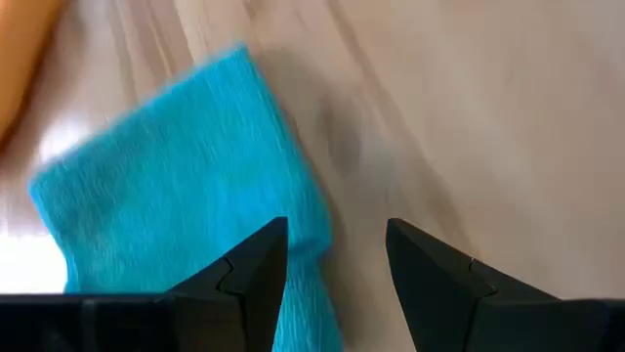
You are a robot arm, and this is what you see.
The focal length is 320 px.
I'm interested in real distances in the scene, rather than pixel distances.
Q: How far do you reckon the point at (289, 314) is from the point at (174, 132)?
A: Around 111 millimeters
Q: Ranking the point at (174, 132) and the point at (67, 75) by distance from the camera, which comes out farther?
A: The point at (67, 75)
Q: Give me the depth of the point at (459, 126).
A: Around 146 millimeters
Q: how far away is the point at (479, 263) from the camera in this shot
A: Around 72 millimeters
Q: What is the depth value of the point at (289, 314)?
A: Around 138 millimeters
